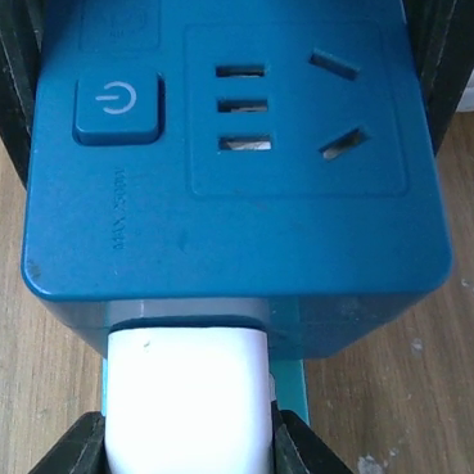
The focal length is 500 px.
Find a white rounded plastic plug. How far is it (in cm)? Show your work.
Pixel: (188, 446)
Endpoints: (106, 456), (271, 447)
Span in the image = √((271 - 106)² + (456 - 447)²) = 165 px
Physical span ≈ 2.5 cm
Distance = focal length · physical span / span in the image = 500 · 2.5 / 165 = 7.6 cm
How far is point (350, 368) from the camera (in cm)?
15.2
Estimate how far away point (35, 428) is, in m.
0.14
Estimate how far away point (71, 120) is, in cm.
7.4
